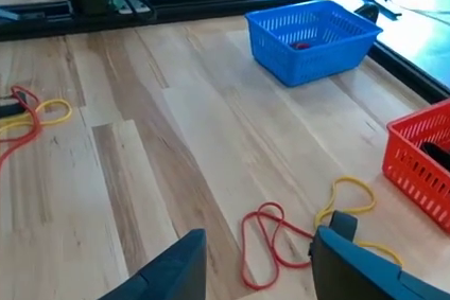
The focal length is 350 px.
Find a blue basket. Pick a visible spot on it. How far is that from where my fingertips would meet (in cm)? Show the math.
Where the fingertips would meet: pixel (263, 241), depth ≈ 10.9 cm
Blue basket: pixel (314, 24), depth ≈ 51.8 cm
Ahead = object depth - fingertip depth = 51.8 - 10.9 = 40.9 cm
Right of the fingertips ≈ 11.7 cm
Down from the fingertips ≈ -25.8 cm
Distance = sqrt(ahead^2 + right^2 + down^2) = sqrt(40.9^2 + 11.7^2 + (-25.8)^2) = 49.8 cm
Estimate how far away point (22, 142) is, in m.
0.340
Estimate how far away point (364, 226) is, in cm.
30.4
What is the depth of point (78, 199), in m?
0.301
